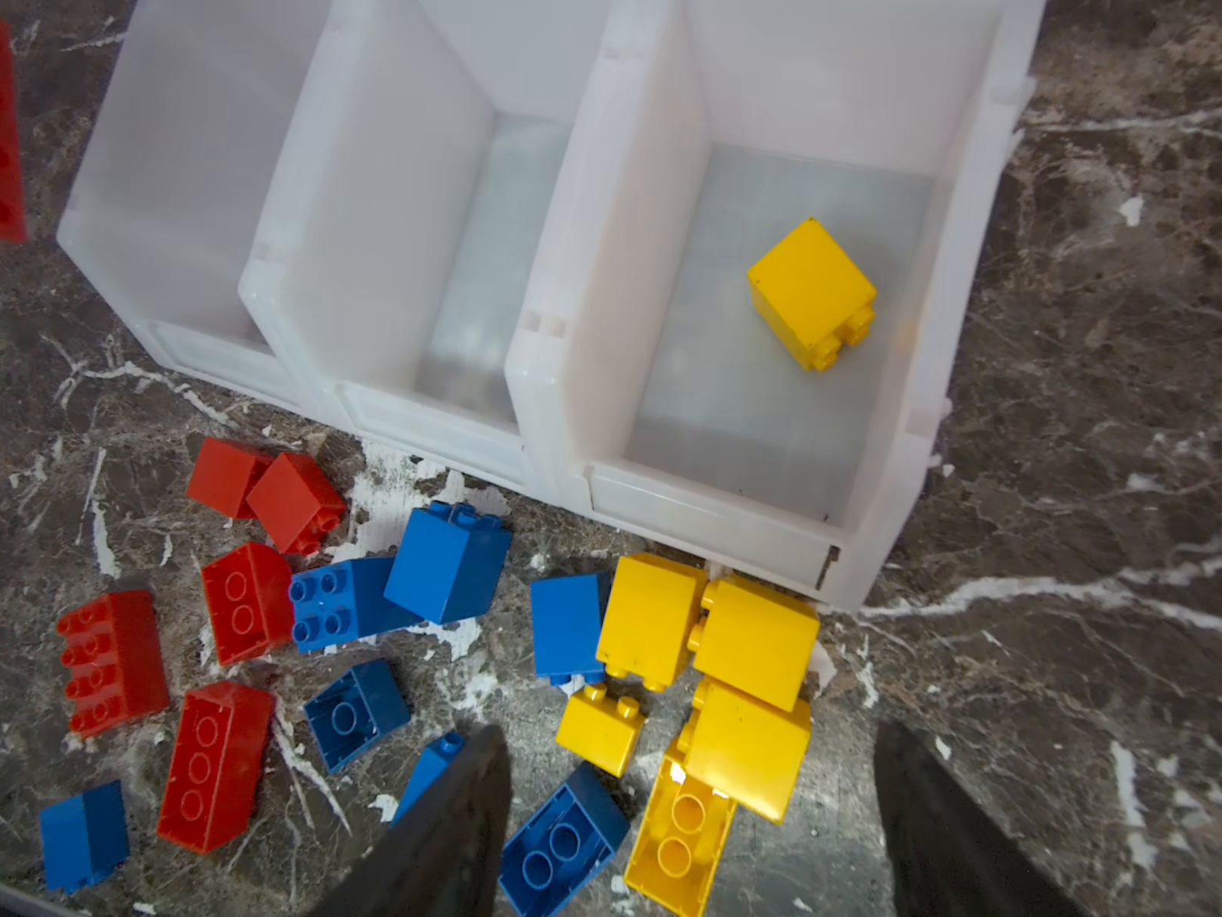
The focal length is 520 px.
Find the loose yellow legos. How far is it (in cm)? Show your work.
Position in the image: (745, 746)
Edges: (685, 725), (801, 766)
Span in pixels = √((801 - 685)² + (766 - 725)²) = 123 px
Real span ≈ 4.3 cm
Distance from the camera = focal length · real span / span in pixels = 520 · 4.3 / 123 = 18.2 cm
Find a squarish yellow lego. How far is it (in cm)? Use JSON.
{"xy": [812, 293], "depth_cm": 19.2}
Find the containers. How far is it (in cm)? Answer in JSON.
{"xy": [619, 238], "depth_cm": 17.7}
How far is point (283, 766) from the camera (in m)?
0.26
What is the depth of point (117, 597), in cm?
27.9
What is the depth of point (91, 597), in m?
0.30
